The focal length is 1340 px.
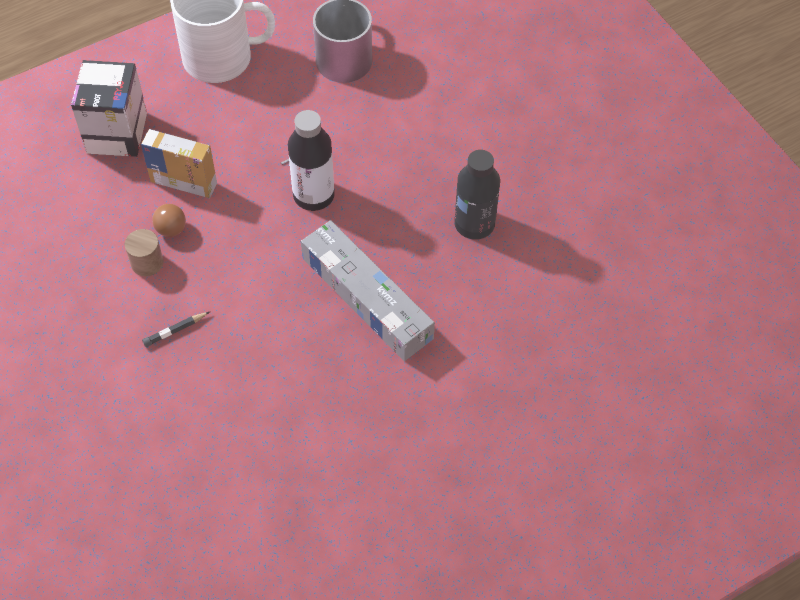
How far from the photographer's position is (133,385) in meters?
1.516

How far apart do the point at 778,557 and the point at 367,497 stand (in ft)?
1.448

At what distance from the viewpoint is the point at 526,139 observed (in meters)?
1.700

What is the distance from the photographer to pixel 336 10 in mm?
1731

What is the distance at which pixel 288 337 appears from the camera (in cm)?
154.9

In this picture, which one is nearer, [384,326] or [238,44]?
[384,326]

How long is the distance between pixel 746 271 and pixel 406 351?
1.398 feet

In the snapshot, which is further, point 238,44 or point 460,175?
point 238,44

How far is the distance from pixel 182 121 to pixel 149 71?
97mm

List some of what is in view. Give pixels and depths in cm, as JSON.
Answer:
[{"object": "bottle", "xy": [477, 196], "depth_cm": 154.5}, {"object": "mug", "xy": [217, 41], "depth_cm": 167.9}]

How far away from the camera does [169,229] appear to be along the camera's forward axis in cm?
159.2

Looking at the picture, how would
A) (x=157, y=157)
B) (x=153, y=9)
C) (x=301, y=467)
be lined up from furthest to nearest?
(x=153, y=9), (x=157, y=157), (x=301, y=467)

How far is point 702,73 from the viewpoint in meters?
1.758

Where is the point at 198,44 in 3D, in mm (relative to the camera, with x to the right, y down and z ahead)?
(-254, -322, 1683)

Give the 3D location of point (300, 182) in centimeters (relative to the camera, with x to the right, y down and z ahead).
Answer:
(-11.9, -14.0, 159.5)

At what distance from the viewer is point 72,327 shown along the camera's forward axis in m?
1.554

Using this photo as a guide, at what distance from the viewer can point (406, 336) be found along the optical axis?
1505 millimetres

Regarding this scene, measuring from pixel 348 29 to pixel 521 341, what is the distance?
503 mm
